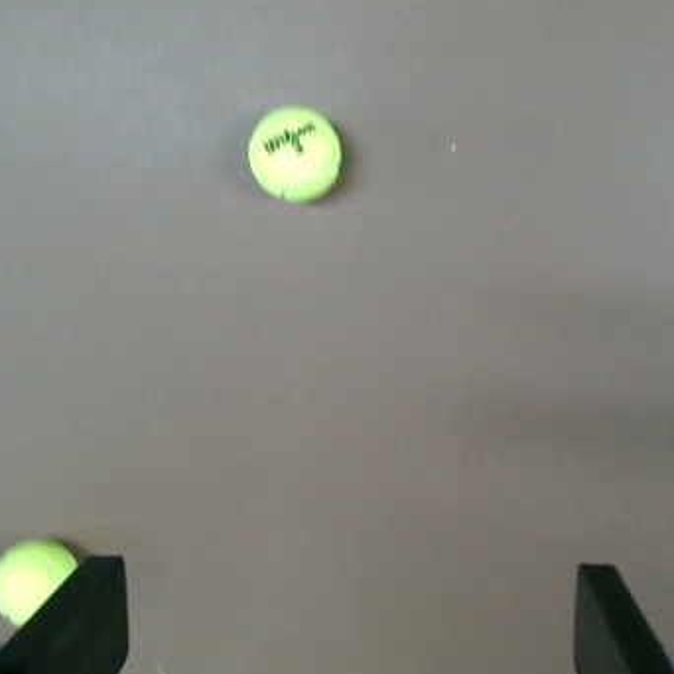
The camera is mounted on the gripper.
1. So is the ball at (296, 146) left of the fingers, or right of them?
left
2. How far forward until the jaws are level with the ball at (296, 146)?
approx. 402 mm
